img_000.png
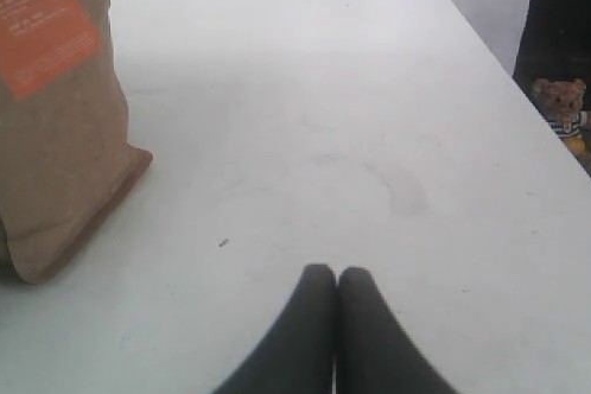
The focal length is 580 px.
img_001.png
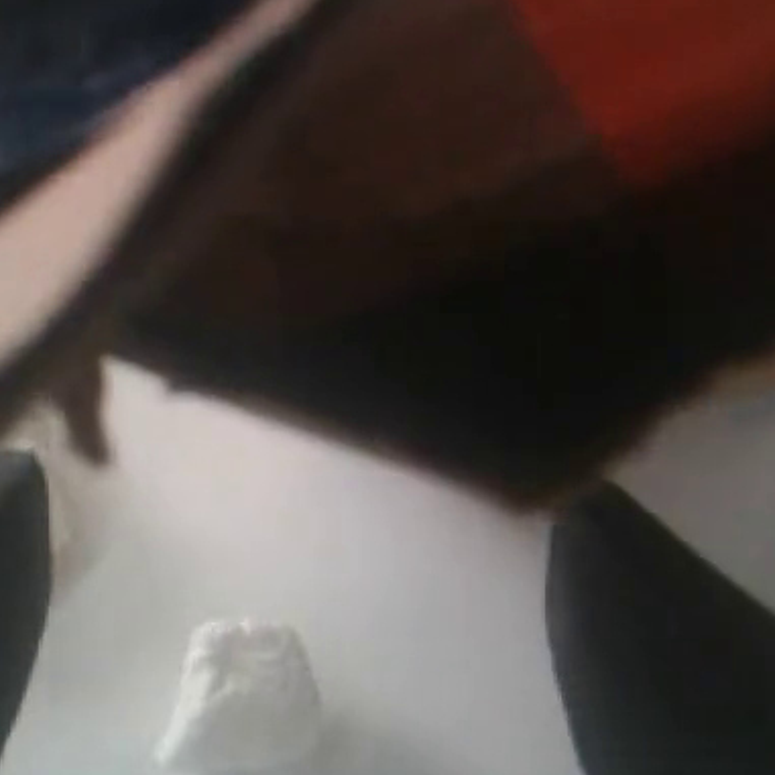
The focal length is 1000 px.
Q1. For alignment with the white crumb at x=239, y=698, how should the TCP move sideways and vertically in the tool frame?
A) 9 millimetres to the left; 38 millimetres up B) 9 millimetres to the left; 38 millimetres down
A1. B

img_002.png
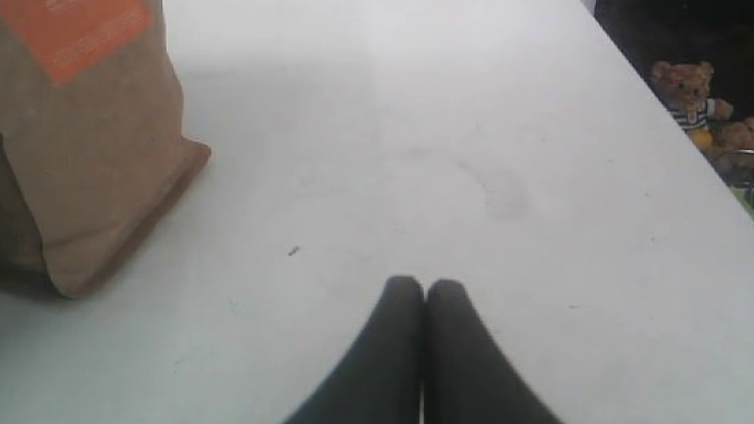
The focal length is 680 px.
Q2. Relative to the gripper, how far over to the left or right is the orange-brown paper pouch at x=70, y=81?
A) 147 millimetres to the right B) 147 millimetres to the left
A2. B

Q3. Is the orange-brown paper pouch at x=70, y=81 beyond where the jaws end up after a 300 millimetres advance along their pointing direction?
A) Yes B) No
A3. B

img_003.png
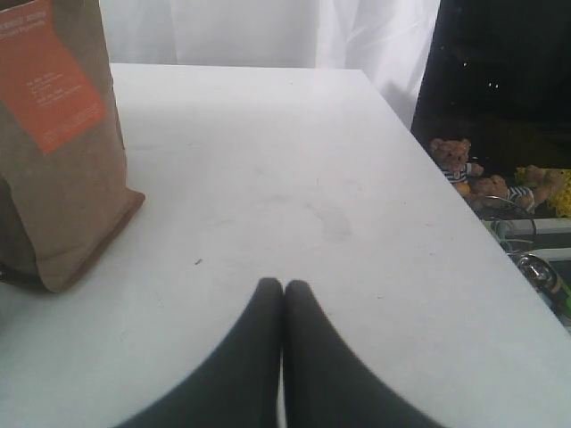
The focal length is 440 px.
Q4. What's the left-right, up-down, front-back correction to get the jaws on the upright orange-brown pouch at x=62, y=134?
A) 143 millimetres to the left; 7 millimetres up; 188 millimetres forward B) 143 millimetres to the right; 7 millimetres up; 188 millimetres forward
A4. A

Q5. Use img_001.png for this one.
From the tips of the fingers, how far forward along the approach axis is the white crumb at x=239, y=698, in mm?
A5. 14 millimetres

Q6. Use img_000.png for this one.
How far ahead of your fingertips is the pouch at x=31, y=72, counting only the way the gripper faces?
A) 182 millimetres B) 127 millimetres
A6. A

